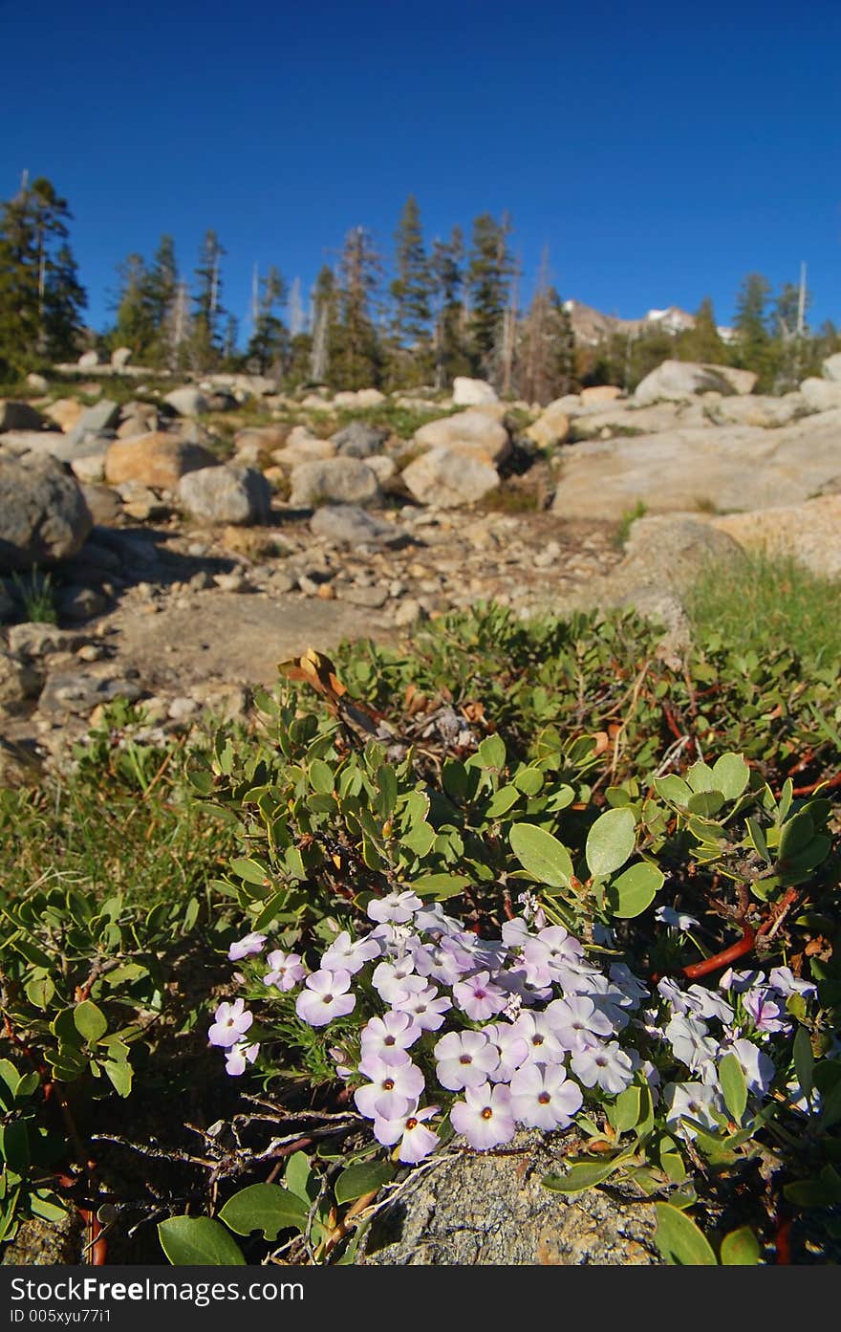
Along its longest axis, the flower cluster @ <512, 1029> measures 20.1 cm.
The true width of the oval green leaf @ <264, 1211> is 1.8 cm.
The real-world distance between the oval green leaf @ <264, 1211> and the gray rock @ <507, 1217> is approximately 8.5 cm.
